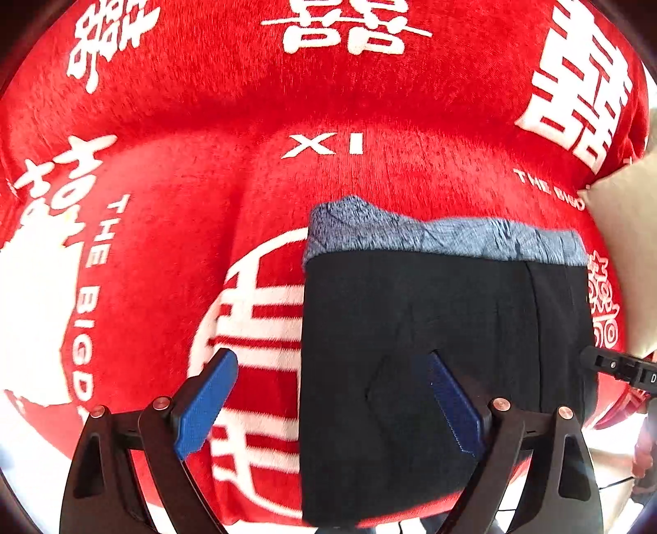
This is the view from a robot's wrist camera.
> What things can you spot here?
A red patterned cover, a folded black garment, a beige cushion, gripper jaws with blue pads, and part of another dark device at the right.
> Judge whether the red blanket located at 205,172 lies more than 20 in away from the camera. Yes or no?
No.
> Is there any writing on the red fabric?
Yes, there are white letters and characters on it.
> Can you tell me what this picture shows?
A gripper with blue pads reaches toward a black garment with a blue-grey waistband, lying on a red fuzzy cover with white lettering and symbols.
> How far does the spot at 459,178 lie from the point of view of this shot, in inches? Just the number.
10.4
